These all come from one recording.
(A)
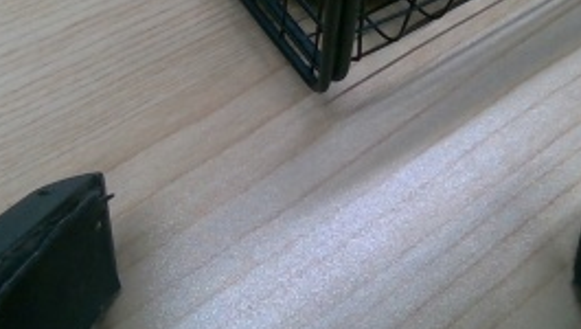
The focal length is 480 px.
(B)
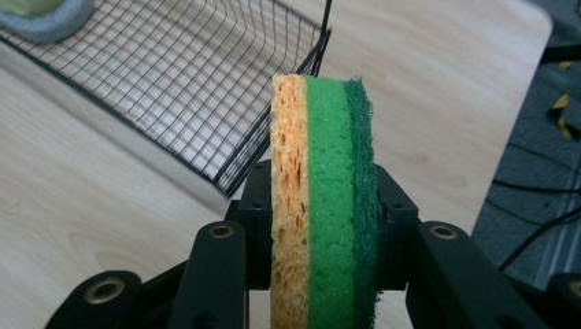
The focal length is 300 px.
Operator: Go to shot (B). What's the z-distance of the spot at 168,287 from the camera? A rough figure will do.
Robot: ~7 centimetres.
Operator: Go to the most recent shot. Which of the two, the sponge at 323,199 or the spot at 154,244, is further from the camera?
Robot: The spot at 154,244.
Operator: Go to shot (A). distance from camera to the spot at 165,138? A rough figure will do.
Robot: ~11 centimetres.
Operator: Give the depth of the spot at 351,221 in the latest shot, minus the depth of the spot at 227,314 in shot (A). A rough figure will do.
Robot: -2 centimetres.
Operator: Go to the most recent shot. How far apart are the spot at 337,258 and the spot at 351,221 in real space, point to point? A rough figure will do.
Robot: ~1 centimetre.
